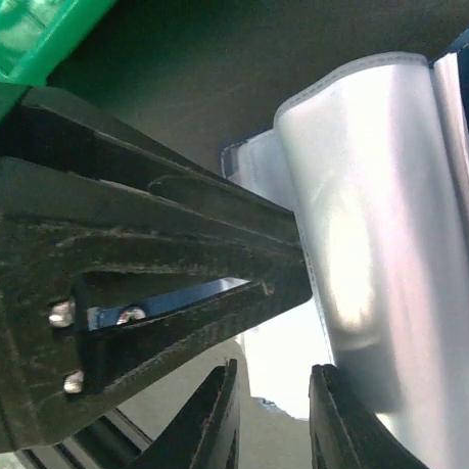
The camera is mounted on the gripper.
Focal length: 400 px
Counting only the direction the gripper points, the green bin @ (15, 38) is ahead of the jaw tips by one hundred four millimetres.
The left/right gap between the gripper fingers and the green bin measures one hundred three millimetres to the left.
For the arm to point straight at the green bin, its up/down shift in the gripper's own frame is seventy-seven millimetres up.
